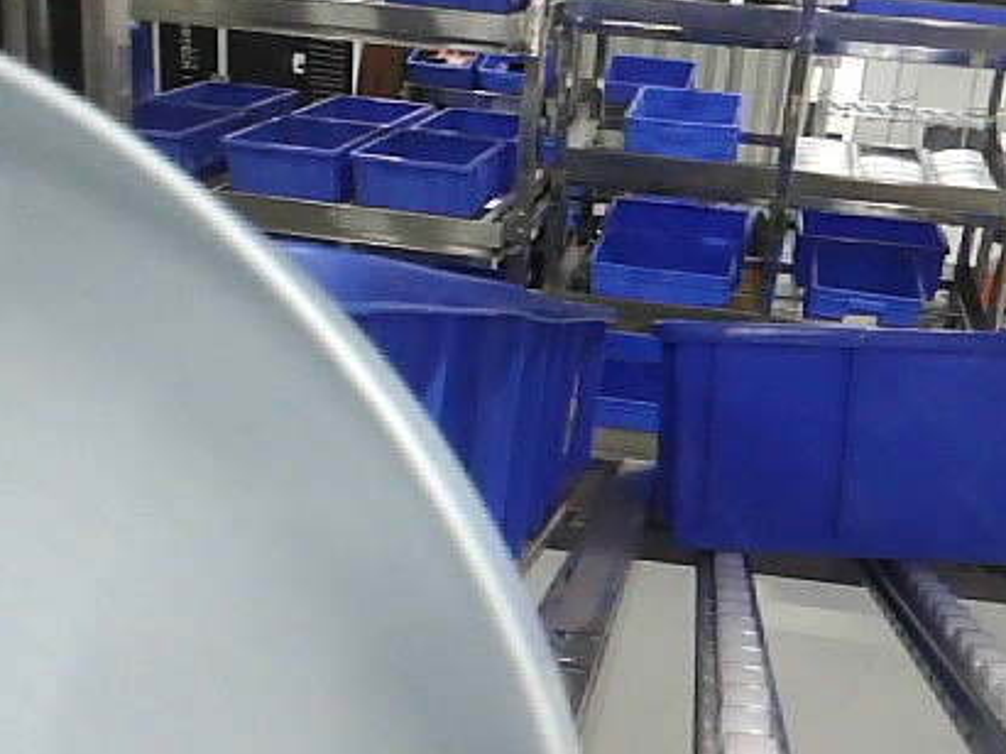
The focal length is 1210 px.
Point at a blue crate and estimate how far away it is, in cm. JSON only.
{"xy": [1002, 449], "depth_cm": 86.2}
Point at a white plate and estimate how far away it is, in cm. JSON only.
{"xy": [170, 615], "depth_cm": 14.9}
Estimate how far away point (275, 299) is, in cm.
12.3
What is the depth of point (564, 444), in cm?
94.3
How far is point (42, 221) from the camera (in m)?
0.137
